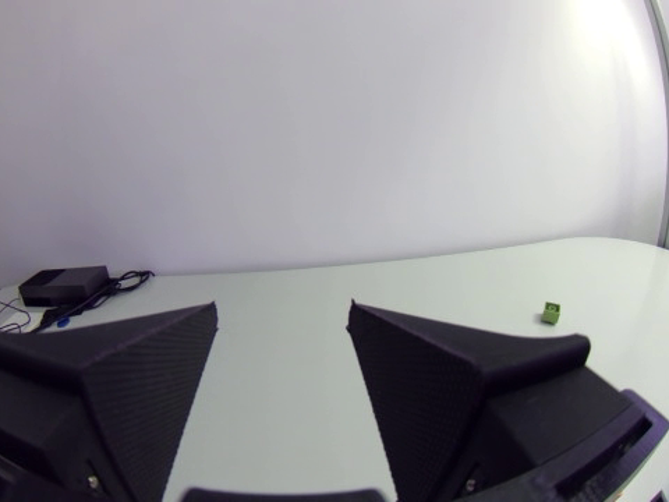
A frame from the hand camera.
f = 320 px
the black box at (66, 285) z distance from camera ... 0.498 meters
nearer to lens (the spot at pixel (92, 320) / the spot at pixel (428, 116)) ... The spot at pixel (92, 320)
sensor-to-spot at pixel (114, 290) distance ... 0.581 meters
